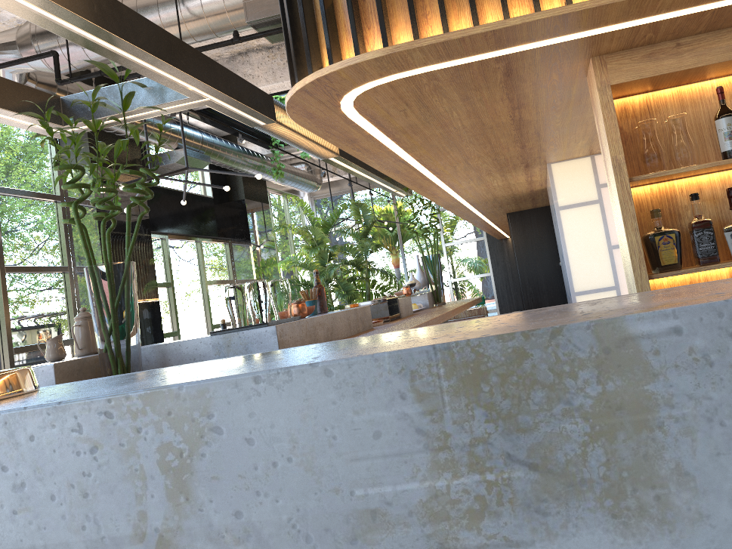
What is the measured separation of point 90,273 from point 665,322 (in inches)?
106

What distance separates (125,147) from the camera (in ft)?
9.66

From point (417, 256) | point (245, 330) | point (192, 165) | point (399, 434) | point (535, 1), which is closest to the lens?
point (399, 434)

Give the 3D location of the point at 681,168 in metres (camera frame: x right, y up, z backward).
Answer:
(1.19, 0.40, -2.42)

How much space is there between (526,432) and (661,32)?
217 centimetres

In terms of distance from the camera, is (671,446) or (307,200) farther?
(307,200)

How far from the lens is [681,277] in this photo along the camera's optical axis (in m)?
2.62

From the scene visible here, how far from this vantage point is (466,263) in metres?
15.0

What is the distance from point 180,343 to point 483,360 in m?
2.63

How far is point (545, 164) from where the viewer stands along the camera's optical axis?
195 inches

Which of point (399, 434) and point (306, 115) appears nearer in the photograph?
point (399, 434)

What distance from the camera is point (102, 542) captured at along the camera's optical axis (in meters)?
0.72

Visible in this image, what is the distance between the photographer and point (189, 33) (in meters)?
5.35

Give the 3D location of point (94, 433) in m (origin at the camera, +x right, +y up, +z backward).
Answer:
(-0.27, -0.16, -0.72)

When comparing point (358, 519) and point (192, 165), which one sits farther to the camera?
point (192, 165)

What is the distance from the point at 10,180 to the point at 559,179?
18.7ft

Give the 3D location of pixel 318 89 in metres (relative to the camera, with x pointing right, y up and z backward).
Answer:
(-0.17, 0.67, -2.42)

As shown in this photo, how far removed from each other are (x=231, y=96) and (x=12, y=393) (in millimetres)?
2526

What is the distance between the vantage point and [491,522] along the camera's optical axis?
619 mm

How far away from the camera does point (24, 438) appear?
0.75 meters

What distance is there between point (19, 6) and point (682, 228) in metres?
2.49

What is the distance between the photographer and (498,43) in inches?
86.1

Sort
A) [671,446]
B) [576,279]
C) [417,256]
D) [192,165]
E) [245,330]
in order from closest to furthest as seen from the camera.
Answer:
[671,446]
[245,330]
[576,279]
[417,256]
[192,165]
